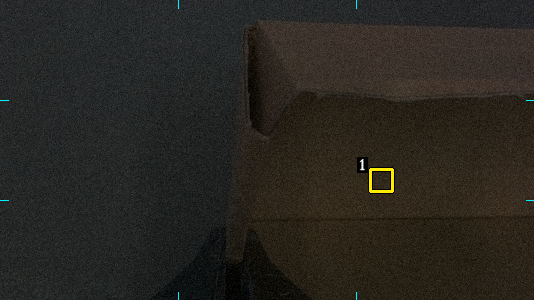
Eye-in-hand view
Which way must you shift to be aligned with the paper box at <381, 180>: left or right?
Right.
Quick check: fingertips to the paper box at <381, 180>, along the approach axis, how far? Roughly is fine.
1 in.
